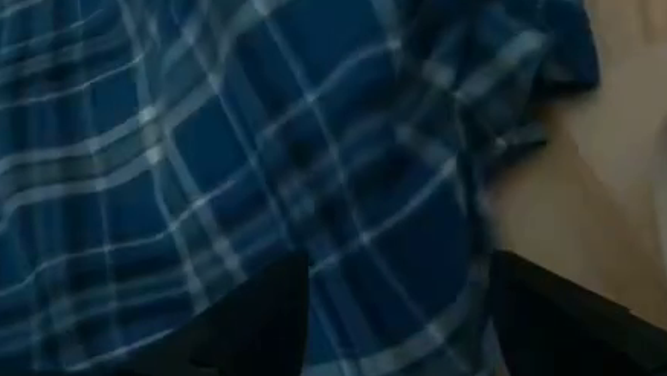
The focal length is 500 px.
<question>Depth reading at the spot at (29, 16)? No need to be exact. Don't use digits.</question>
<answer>twenty-three centimetres</answer>
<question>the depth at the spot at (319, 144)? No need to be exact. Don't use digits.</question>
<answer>thirteen centimetres</answer>
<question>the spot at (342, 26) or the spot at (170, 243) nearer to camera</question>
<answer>the spot at (342, 26)</answer>
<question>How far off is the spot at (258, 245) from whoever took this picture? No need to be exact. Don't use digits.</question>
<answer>fifteen centimetres</answer>
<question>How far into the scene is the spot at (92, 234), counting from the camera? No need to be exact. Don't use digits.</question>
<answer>eighteen centimetres</answer>
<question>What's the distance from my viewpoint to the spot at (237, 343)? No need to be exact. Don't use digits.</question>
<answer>seven centimetres</answer>
